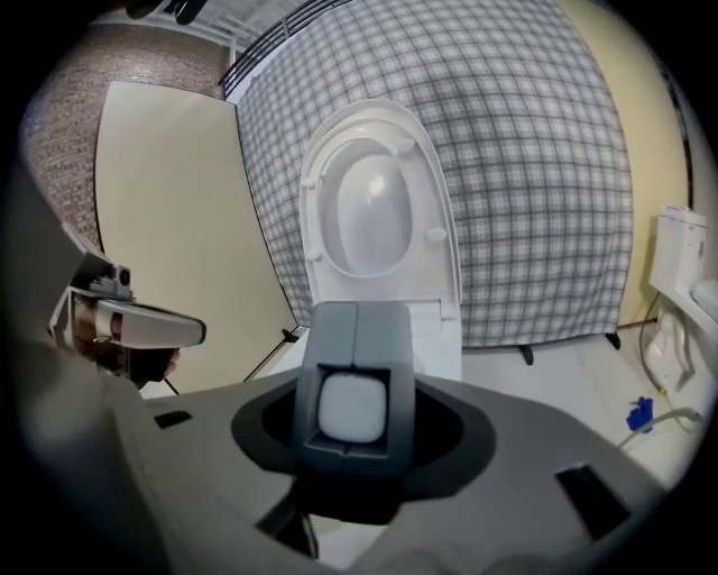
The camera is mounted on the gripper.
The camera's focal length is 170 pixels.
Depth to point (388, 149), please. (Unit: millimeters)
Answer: 282 mm.
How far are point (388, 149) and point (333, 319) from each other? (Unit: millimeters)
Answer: 362 mm.
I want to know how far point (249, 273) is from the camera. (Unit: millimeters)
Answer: 938 mm.
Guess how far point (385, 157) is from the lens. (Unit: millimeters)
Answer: 333 mm.
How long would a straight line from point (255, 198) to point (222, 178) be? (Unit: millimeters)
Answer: 238 mm.
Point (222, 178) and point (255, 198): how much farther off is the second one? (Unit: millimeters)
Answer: 181 mm.
